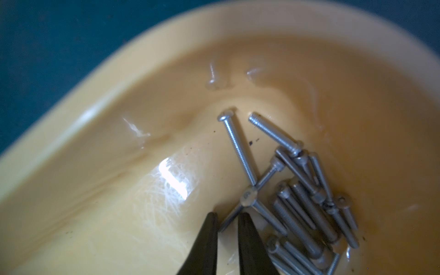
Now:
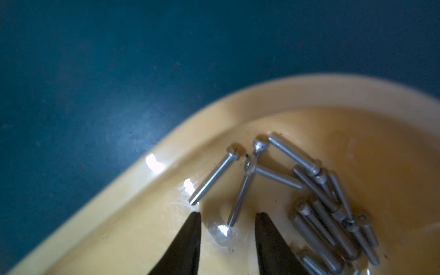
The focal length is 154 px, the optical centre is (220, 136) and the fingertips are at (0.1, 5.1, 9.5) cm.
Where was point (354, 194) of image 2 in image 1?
[334, 176]
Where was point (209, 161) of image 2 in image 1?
[184, 144]
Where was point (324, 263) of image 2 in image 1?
[304, 247]
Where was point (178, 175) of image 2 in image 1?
[148, 158]
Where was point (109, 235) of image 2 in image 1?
[74, 229]
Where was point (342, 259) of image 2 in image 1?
[322, 242]
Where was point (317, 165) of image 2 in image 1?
[298, 145]
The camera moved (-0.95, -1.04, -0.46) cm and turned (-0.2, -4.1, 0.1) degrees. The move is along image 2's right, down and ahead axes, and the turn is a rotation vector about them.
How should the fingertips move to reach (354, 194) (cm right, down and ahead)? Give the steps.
Same point in image 1: (334, 176)
Lens distortion: small, but non-square pixels can throw off triangulation
Estimated depth ≈ 9.9 cm
Right of the camera ≈ 8.6 cm
Down from the camera ≈ 3.5 cm
Offset = (right, down, depth) - fingertips = (8.6, 3.5, 9.9) - (0.1, 5.1, 9.5) = (8.5, -1.6, 0.4) cm
Between the fingers? no
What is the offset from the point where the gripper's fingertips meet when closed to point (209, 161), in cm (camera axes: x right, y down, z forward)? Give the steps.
Same point in image 1: (184, 144)
Lens distortion: small, but non-square pixels can throw off triangulation
Estimated depth ≈ 10.0 cm
Right of the camera = (x - centre x) · depth / focal length = (209 - 220) · 10.0 / 154 = -0.7 cm
Down from the camera = (y - centre y) · depth / focal length = (161 - 136) · 10.0 / 154 = 1.6 cm
Offset = (right, down, depth) - fingertips = (-0.7, 1.6, 10.0) - (0.1, 5.1, 9.5) = (-0.8, -3.5, 0.5) cm
Between the fingers? no
